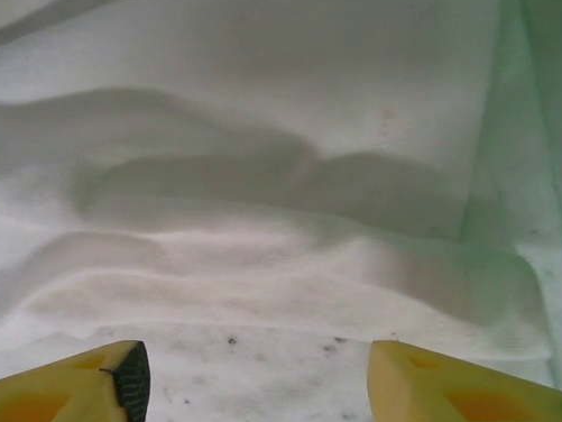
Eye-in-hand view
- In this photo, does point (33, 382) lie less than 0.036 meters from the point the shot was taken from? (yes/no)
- No
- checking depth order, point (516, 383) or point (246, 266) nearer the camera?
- Point (516, 383)
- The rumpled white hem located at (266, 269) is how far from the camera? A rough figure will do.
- About 0.13 meters
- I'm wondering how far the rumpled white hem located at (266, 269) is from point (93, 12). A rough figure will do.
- About 0.08 meters
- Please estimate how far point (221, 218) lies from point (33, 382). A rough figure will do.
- About 0.07 meters
